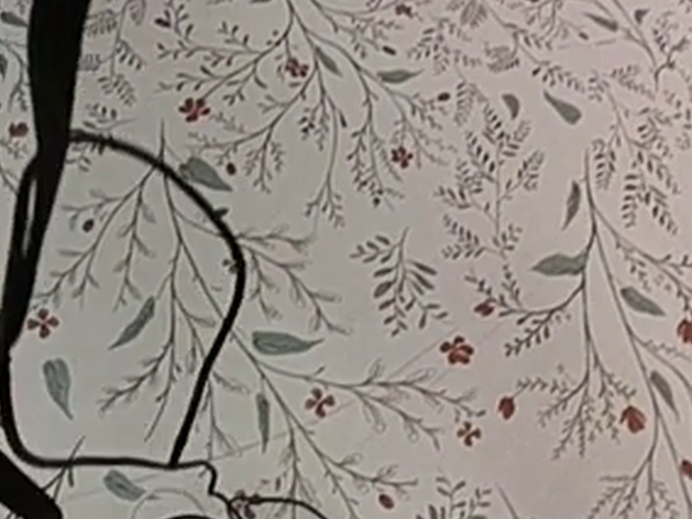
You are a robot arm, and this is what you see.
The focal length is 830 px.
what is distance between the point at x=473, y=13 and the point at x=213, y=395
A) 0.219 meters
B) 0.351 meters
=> B) 0.351 meters
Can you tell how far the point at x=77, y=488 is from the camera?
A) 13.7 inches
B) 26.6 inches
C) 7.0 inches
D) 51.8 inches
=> A) 13.7 inches
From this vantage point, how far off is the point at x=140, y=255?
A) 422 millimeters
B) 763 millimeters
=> A) 422 millimeters
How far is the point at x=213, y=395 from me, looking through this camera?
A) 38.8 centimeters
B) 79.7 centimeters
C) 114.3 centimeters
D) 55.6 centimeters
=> A) 38.8 centimeters
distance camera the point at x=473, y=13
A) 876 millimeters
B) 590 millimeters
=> B) 590 millimeters
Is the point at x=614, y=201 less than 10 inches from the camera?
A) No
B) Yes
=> A) No
